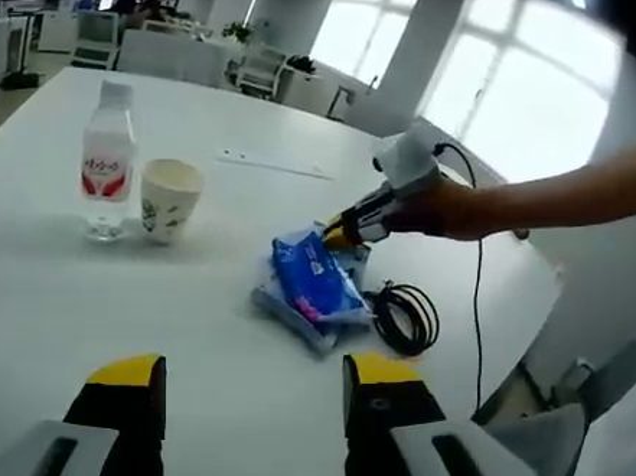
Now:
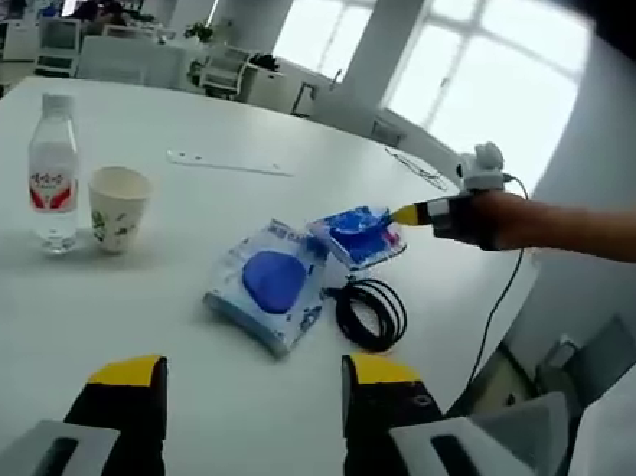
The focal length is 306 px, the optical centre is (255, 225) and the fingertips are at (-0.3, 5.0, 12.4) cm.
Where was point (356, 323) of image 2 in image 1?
[393, 327]
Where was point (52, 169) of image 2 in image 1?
[108, 156]
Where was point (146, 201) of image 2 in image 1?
[198, 194]
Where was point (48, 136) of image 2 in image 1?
[104, 123]
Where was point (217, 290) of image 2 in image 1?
[264, 286]
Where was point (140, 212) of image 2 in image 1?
[192, 205]
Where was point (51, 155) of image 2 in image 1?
[107, 142]
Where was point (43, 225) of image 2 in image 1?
[93, 212]
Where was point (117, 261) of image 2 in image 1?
[164, 252]
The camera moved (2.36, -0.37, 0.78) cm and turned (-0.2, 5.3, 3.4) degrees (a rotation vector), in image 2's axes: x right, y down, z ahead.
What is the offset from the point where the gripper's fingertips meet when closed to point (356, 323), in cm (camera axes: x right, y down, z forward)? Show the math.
In image 1: (393, 327)
Lens distortion: too large to triangulate
Depth by eye ≈ 34.2 cm
Right of the camera ≈ 12.2 cm
Down from the camera ≈ 11.9 cm
Offset = (right, down, depth) − fingertips = (12.2, 11.9, 34.2) − (-0.3, 5.0, 12.4) = (12.5, 6.9, 21.8) cm
Between the fingers? no
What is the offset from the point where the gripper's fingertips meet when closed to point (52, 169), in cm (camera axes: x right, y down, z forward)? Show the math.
In image 1: (108, 156)
Lens distortion: too large to triangulate
Depth by eye ≈ 22.9 cm
Right of the camera ≈ -18.4 cm
Down from the camera ≈ -5.0 cm
Offset = (right, down, depth) − fingertips = (-18.4, -5.0, 22.9) − (-0.3, 5.0, 12.4) = (-18.1, -10.0, 10.5) cm
Between the fingers? no
